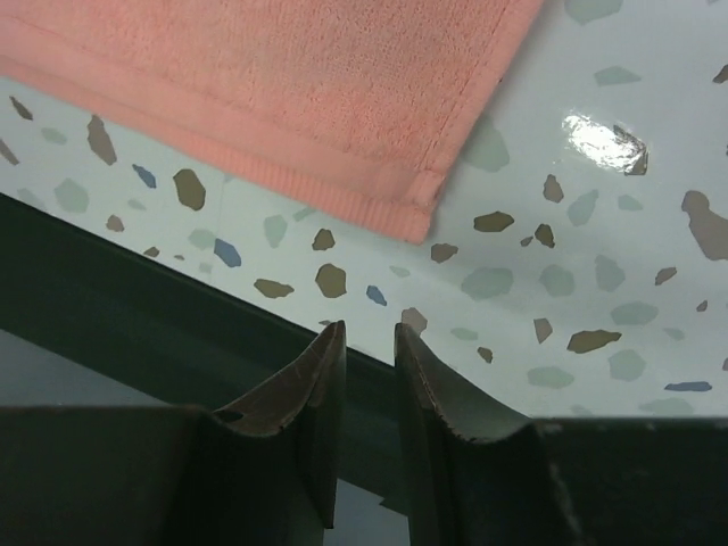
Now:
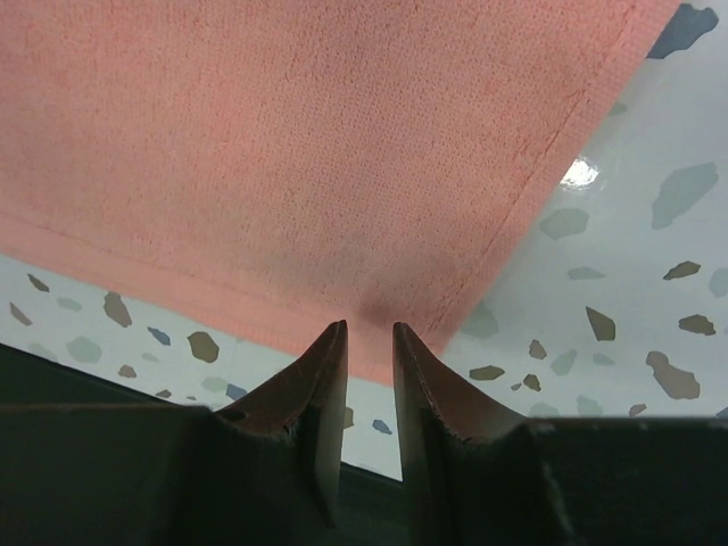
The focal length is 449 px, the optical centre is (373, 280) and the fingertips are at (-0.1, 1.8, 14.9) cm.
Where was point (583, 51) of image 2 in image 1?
out of view
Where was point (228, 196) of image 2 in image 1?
out of view
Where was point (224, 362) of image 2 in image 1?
[211, 209]
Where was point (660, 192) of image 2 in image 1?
out of view
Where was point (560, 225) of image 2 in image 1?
[588, 3]
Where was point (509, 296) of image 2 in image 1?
[522, 110]
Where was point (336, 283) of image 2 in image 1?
[325, 85]
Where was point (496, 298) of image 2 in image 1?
[507, 113]
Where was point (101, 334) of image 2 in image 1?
[87, 176]
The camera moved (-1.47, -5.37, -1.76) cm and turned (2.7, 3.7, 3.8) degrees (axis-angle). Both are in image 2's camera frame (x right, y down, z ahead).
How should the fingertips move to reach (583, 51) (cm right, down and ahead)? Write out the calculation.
Match in image 1: out of view, so can't triangulate
Depth by eye ≈ 11.0 cm
Right of the camera = (x - centre x) · depth / focal length = (583 - 373) · 11.0 / 449 = 5.1 cm
Down from the camera = (y - centre y) · depth / focal length = (51 - 280) · 11.0 / 449 = -5.6 cm
Offset = (right, down, depth) - fingertips = (5.1, -5.6, 11.0) - (-0.1, 1.8, 14.9) = (5.2, -7.4, -3.9) cm
If I closed now, would that point be between the fingertips? no
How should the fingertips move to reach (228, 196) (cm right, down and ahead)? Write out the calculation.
Match in image 1: out of view, so can't triangulate
Depth by eye ≈ 14.7 cm
Right of the camera = (x - centre x) · depth / focal length = (228 - 373) · 14.7 / 449 = -4.7 cm
Down from the camera = (y - centre y) · depth / focal length = (196 - 280) · 14.7 / 449 = -2.8 cm
Offset = (right, down, depth) - fingertips = (-4.7, -2.8, 14.7) - (-0.1, 1.8, 14.9) = (-4.6, -4.6, -0.2) cm
If I closed now, would that point be between the fingertips? no
